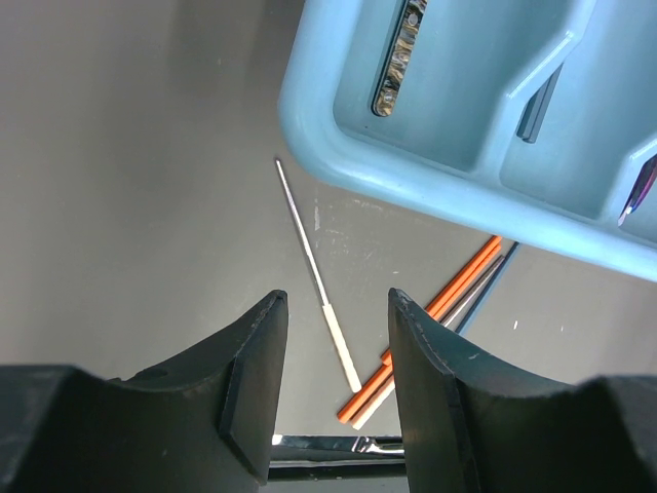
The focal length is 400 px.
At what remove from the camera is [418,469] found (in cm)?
9.5

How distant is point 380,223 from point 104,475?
249mm

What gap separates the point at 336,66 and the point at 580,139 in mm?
246

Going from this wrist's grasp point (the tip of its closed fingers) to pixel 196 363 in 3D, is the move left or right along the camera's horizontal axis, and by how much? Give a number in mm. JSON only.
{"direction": "left", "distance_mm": 29}

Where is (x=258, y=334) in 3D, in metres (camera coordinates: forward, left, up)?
(0.099, 0.019, -0.022)

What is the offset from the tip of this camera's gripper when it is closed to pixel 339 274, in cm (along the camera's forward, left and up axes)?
(13.1, -0.3, 0.0)

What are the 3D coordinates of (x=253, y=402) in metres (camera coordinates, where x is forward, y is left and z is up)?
(0.093, 0.019, -0.036)

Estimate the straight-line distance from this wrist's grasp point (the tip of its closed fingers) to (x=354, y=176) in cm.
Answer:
5.1

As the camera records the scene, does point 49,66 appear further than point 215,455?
Yes

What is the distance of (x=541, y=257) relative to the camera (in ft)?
1.137

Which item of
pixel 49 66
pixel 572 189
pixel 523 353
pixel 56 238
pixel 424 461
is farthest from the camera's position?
pixel 523 353

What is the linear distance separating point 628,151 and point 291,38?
0.243 metres

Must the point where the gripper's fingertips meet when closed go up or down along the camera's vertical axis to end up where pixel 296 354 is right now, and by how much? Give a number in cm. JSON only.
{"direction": "down", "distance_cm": 5.8}

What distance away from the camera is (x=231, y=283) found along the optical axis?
0.838 ft

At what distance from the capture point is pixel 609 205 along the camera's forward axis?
0.930 feet

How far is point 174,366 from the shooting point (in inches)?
3.10

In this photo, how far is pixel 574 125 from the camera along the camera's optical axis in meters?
0.304

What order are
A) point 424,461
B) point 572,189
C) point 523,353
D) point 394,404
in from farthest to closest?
point 523,353
point 394,404
point 572,189
point 424,461

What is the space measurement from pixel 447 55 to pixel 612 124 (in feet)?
0.467

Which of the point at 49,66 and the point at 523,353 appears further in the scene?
the point at 523,353

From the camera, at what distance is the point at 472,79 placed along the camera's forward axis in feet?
0.844

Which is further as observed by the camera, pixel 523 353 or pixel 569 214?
pixel 523 353

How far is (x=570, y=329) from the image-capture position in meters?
0.389

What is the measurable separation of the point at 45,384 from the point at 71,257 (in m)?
0.221

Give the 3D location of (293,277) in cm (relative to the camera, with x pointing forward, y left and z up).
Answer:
(26.9, 2.7, -2.0)

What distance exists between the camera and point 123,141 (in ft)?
0.697

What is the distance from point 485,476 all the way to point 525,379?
18mm
